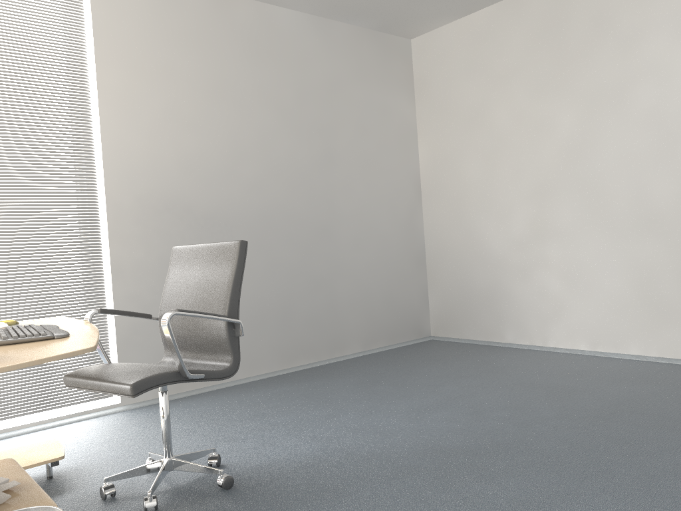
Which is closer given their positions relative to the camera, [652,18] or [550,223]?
[652,18]

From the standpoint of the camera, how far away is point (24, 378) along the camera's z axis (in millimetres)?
3617

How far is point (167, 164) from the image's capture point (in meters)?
4.19

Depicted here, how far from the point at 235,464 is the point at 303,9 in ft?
12.3

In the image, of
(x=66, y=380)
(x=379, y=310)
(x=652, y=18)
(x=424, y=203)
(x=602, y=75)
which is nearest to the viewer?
(x=66, y=380)

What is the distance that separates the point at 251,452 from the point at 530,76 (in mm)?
3742

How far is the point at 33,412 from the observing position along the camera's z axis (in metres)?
3.64

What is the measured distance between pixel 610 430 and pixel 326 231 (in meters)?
2.85

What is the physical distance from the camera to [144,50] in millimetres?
4105

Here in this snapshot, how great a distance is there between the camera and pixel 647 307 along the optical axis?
169 inches

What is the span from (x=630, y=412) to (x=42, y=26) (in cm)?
418

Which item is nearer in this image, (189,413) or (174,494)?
(174,494)

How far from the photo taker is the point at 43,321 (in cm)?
280

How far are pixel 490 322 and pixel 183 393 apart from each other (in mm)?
2765

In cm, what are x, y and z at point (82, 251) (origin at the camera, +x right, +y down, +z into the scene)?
(-169, -2, 386)

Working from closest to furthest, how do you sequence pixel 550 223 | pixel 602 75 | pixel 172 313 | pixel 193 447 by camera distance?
pixel 172 313 < pixel 193 447 < pixel 602 75 < pixel 550 223

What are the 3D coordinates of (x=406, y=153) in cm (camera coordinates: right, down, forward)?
(65, -100, 577)

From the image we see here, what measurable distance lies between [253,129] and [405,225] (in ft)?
6.04

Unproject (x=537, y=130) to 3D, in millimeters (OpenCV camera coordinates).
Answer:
(1630, -1031, 4874)

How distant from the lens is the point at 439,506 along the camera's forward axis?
2189 mm

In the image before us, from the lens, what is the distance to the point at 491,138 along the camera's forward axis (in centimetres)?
523

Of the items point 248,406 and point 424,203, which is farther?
point 424,203

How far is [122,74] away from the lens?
400cm
